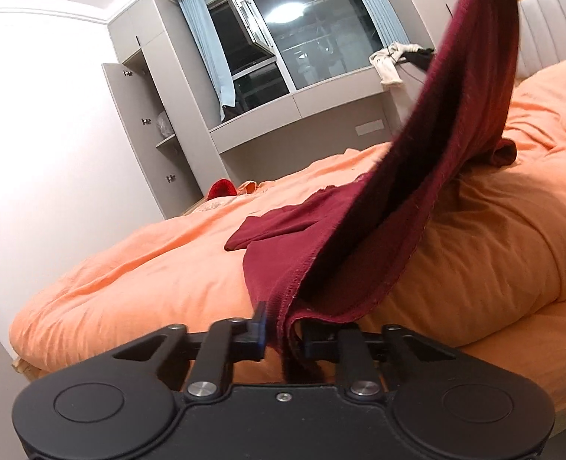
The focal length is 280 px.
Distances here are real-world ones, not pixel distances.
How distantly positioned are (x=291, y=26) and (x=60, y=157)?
2.480 metres

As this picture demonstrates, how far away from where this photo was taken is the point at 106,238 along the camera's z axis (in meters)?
1.596

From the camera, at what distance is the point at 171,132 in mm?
2238

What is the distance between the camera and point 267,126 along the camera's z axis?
2.019 m

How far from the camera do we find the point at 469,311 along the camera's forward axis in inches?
7.54

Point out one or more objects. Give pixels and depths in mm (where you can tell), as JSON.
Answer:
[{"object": "grey cupboard", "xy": [151, 133], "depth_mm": 2219}, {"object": "dark red knit garment", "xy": [359, 223]}, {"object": "orange bed", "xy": [140, 253], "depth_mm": 637}]

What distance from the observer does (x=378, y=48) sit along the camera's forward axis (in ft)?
7.650

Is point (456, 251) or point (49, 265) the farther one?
point (49, 265)

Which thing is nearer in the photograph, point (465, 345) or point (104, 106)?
point (465, 345)

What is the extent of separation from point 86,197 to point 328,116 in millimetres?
2108

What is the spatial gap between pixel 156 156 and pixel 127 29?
1.374m

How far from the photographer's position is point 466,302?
0.194 meters

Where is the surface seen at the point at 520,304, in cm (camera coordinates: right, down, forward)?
(21.4, 6.4, 17.4)

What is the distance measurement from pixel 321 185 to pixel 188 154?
183.0 centimetres

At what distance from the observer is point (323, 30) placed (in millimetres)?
2344

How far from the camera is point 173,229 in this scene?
2.498 ft

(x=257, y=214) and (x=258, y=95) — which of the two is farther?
(x=258, y=95)

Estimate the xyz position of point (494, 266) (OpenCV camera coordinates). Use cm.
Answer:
(18.6, 3.0, 19.1)
